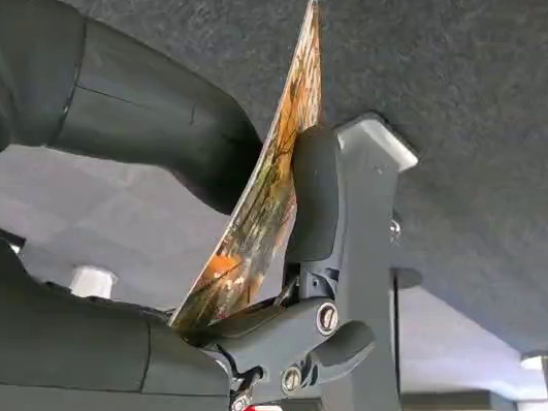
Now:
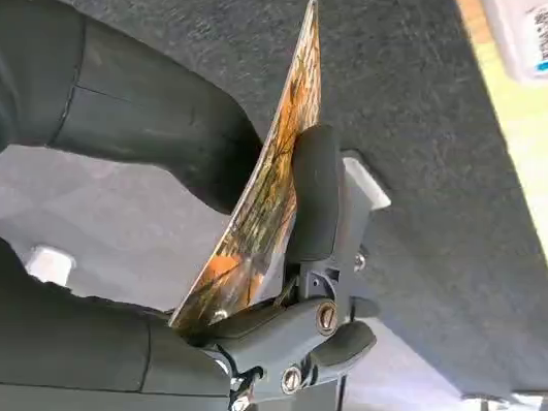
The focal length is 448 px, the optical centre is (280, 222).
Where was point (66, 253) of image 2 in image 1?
[105, 270]
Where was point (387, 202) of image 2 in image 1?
[414, 161]
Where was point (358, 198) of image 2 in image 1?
[384, 162]
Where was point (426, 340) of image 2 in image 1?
[476, 302]
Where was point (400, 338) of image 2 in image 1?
[449, 305]
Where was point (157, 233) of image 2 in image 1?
[189, 235]
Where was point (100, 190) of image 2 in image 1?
[128, 199]
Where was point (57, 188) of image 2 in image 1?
[87, 205]
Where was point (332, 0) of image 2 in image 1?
out of view
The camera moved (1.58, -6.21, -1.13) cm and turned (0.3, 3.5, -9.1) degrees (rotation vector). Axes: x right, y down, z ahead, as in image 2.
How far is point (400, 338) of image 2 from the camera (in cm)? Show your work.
Same point in image 1: (449, 305)
Lens distortion: small
With the camera's turn undone = (449, 305) rotated by (-0.3, -3.5, 9.1) degrees = (404, 329)
Parallax in y = 329 - 338 = -9 px, too small to triangulate
Depth ≈ 278.5 cm
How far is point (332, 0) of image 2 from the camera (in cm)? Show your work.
Same point in image 1: out of view, so can't triangulate
Depth ≈ 97.5 cm
